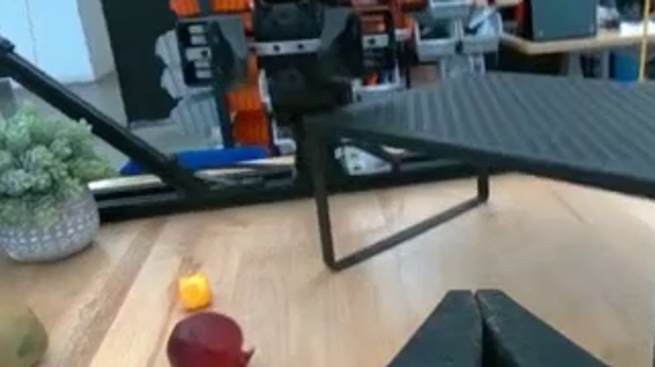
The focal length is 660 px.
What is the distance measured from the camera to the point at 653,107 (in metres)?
0.446

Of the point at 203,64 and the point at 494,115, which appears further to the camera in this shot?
the point at 203,64

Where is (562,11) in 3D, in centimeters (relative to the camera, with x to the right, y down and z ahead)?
(84.7, -62.0, 230.0)

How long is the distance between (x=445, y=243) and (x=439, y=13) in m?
1.916

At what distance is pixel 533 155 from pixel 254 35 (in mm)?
290

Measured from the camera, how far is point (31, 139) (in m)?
0.644

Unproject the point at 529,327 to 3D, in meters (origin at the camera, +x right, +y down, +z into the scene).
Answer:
(0.027, 0.019, 0.085)

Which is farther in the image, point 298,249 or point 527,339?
point 298,249

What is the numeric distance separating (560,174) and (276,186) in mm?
454

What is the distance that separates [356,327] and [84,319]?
0.750ft

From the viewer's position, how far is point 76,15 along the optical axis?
15.294 feet

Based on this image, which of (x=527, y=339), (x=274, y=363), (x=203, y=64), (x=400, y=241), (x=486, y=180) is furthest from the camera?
(x=486, y=180)

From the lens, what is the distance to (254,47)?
572 mm

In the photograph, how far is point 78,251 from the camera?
700 millimetres

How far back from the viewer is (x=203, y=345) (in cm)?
42.6

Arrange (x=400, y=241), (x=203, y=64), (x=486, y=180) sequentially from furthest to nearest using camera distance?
1. (x=486, y=180)
2. (x=400, y=241)
3. (x=203, y=64)

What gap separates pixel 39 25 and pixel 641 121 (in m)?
4.862

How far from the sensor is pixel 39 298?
0.607 metres

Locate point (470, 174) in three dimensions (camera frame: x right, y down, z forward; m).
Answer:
(0.172, -0.011, 0.774)

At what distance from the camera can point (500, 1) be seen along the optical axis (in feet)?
8.216

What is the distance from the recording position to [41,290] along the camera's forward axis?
0.625 m

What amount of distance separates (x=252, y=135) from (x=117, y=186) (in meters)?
2.229

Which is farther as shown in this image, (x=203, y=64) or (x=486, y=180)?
(x=486, y=180)
